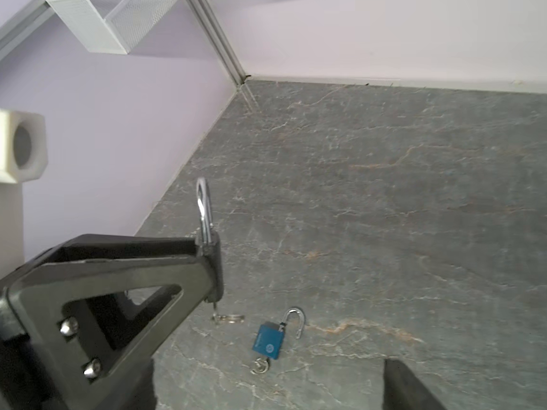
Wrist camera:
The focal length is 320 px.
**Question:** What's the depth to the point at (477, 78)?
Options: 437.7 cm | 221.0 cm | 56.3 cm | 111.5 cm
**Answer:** 56.3 cm

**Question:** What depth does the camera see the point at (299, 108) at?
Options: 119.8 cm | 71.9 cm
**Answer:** 71.9 cm

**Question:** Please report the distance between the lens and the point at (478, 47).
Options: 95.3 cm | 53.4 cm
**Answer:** 53.4 cm

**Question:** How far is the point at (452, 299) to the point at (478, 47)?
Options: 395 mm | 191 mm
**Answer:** 395 mm

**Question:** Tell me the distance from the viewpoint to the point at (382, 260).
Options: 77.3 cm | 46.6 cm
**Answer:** 46.6 cm

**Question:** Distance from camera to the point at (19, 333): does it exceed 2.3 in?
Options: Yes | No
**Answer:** Yes

